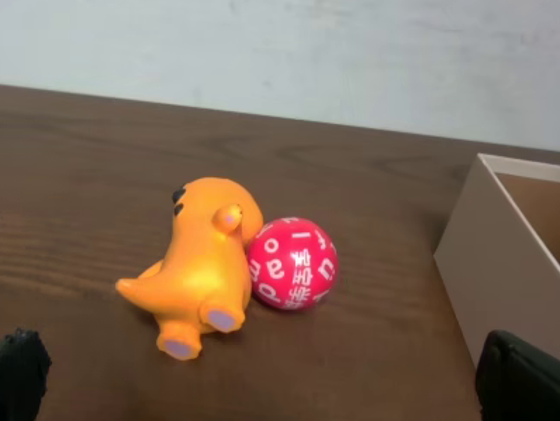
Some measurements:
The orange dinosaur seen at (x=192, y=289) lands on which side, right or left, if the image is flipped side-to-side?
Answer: Right.
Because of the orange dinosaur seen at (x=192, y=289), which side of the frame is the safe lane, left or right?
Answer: Right.
